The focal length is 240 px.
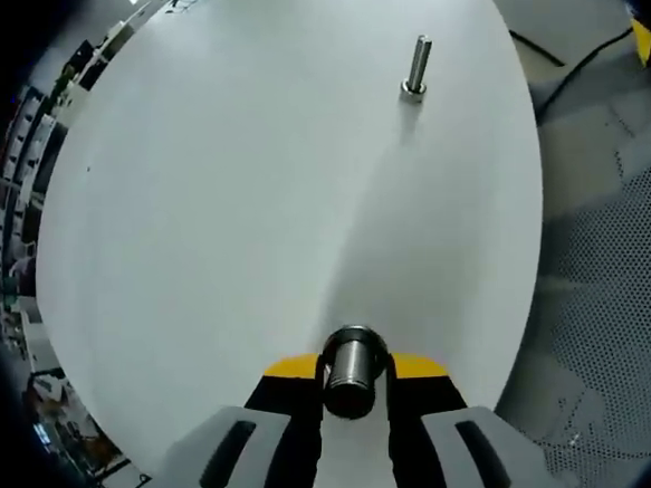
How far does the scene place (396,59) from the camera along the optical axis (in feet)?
0.54

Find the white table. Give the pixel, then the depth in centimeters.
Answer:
(236, 201), 16.9 centimeters

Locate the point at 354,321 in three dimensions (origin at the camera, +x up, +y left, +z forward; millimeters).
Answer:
(-49, -18, 145)

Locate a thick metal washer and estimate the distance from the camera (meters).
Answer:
(352,371), 0.085 meters

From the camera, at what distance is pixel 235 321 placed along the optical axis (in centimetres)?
15.8

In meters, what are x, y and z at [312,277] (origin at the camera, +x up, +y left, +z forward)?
(-0.022, 0.009, 0.153)

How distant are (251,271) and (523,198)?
21.4 cm

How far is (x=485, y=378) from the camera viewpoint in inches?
4.91

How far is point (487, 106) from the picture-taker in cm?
14.7

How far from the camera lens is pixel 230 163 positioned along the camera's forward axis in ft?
0.57

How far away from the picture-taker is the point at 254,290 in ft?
0.52

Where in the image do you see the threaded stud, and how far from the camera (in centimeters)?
[415,65], 11.9 centimeters

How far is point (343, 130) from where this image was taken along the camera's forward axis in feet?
0.53

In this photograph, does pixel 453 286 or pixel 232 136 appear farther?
pixel 232 136

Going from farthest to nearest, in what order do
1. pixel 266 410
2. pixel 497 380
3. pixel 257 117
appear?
pixel 257 117 → pixel 497 380 → pixel 266 410

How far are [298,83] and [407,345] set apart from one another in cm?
22.7

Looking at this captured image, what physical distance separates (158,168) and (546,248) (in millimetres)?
372

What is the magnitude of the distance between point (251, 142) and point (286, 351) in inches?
6.30

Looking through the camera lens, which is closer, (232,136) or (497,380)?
(497,380)

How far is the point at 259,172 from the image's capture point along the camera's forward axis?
16.8cm
